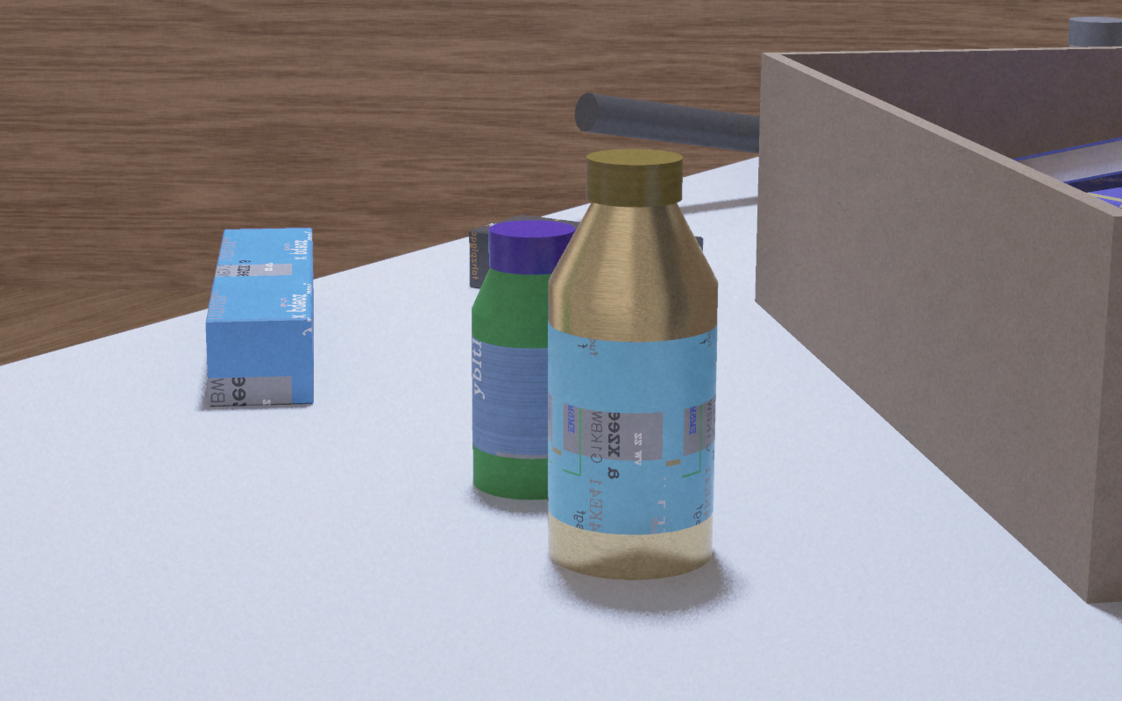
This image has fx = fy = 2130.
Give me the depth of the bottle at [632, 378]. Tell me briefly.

0.65 m from the camera.

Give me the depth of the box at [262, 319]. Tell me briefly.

About 0.84 m.

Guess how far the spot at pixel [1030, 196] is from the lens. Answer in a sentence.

Its depth is about 0.68 m.

